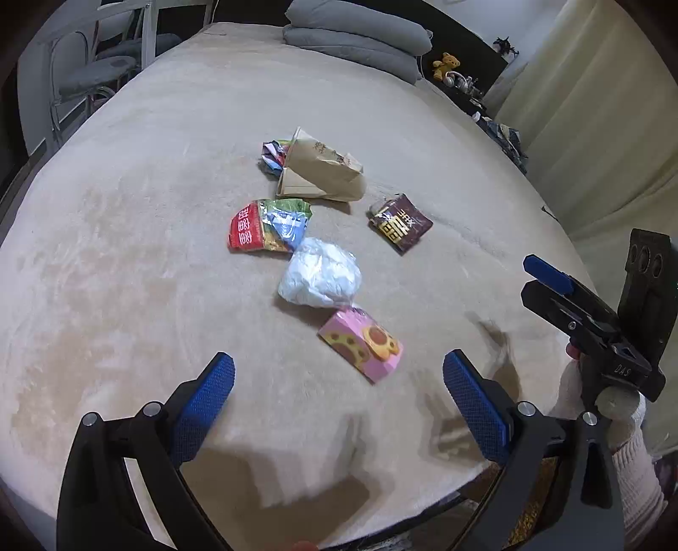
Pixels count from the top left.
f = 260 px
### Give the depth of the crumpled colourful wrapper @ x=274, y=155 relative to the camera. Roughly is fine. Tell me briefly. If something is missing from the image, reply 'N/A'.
It's roughly 23cm from the lens.

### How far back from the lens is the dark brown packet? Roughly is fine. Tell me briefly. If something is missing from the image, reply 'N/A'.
Looks like 27cm.

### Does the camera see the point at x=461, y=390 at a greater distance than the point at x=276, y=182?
No

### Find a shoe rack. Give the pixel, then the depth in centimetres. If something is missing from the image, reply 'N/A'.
N/A

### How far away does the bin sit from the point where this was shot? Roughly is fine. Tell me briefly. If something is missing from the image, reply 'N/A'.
N/A

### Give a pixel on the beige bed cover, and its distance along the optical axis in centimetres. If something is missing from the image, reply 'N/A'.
x=127, y=254, 16cm

